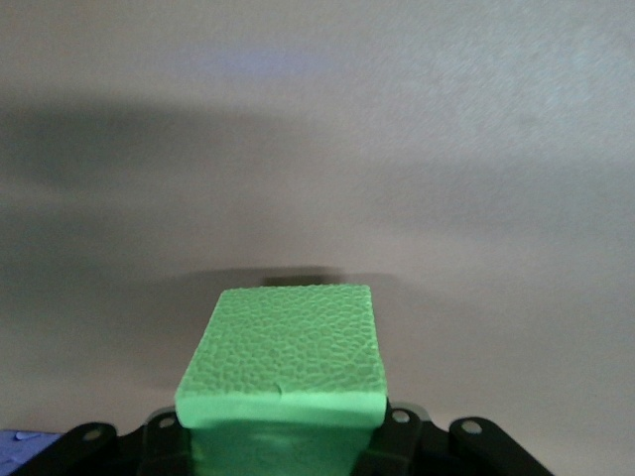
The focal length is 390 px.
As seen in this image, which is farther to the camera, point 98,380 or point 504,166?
point 98,380

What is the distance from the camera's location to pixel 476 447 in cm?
9.8

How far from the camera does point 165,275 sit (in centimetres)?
18.4

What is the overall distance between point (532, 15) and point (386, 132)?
0.07 m

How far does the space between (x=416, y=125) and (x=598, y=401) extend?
0.18 meters

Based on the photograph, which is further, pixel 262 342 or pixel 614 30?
pixel 614 30

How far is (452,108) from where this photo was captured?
0.516 feet

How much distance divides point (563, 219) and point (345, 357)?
0.411ft

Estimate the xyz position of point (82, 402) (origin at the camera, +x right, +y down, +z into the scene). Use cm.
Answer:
(-13.0, 8.9, 20.9)

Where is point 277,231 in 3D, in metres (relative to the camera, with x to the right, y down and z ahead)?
(-0.019, -0.004, 0.175)

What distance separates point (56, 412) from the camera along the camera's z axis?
21.1 centimetres

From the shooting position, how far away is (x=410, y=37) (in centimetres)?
14.9

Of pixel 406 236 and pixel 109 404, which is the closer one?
pixel 406 236

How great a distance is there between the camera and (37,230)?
6.99 inches

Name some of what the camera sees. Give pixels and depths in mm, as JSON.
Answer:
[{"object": "green block", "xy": [286, 360], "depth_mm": 112}]

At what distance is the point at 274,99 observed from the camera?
158 mm

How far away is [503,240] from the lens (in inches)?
6.88

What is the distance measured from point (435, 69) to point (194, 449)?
0.16 metres
